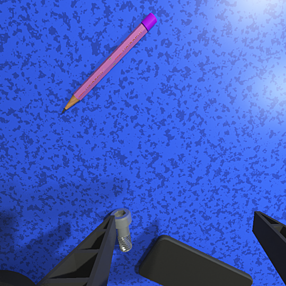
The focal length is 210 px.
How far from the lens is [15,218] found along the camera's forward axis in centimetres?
26.6

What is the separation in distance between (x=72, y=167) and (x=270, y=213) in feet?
0.808

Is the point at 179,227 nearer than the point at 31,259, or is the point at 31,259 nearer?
the point at 179,227

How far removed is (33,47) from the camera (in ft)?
0.690

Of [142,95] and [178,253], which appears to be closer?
[142,95]

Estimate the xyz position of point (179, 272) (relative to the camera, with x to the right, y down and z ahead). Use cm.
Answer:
(4.8, 16.9, 26.7)

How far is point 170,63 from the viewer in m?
0.208

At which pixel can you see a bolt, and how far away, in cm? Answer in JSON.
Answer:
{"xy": [122, 228], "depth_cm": 23.9}

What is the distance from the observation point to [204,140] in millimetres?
227

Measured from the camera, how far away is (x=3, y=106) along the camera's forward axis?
0.228m

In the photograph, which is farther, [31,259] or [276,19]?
[31,259]

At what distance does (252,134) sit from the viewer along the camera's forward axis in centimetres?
22.3

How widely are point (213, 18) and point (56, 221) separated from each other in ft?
0.951

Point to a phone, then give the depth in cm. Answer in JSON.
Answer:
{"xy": [188, 266], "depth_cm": 26.4}

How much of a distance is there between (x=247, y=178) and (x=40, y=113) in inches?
9.68

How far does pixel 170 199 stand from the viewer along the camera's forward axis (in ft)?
0.816

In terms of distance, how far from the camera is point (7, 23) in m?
0.205

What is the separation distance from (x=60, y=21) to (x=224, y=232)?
11.82 inches

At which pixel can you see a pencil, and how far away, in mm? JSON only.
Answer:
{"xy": [112, 59], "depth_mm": 200}

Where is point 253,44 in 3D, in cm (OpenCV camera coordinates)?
(10.9, -9.7, 19.9)
